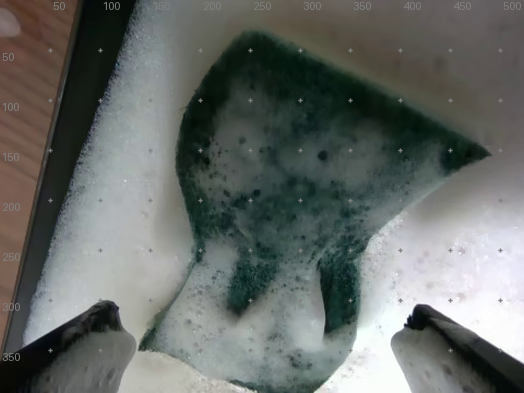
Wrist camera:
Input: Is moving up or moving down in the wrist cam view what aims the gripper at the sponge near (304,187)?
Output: up
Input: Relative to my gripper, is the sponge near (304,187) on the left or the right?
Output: right
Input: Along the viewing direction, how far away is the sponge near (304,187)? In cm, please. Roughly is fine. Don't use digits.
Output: eleven centimetres
